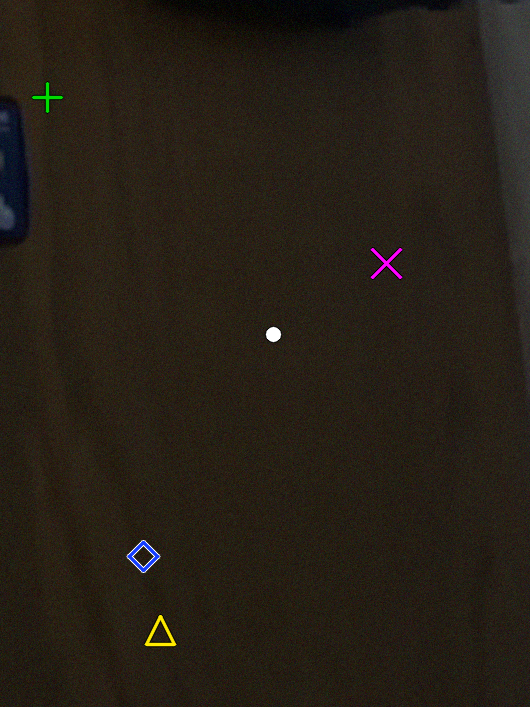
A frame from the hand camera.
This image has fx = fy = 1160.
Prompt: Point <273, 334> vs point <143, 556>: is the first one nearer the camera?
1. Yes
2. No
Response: 2

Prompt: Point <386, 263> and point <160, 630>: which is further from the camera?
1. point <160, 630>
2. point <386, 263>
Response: 2

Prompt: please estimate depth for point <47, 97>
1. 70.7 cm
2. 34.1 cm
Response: 2

